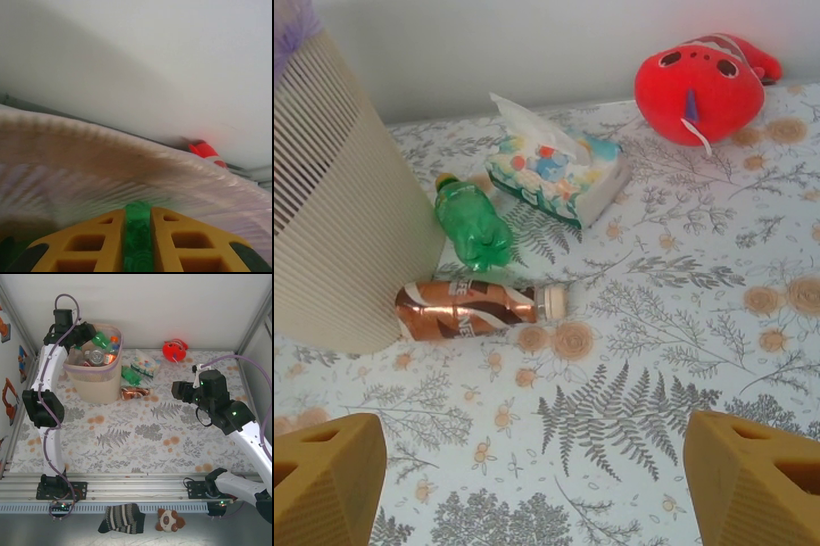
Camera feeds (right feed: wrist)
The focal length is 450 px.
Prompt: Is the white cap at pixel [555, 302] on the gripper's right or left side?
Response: right

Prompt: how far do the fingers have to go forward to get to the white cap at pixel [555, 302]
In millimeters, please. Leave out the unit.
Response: 302

